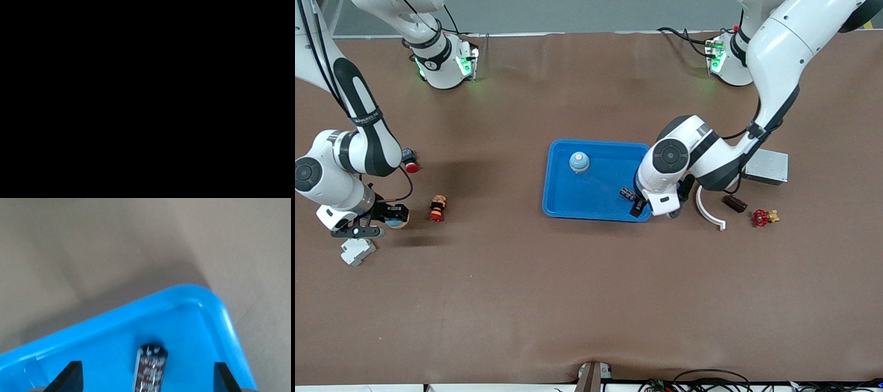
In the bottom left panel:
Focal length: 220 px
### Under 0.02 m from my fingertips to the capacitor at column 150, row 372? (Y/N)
N

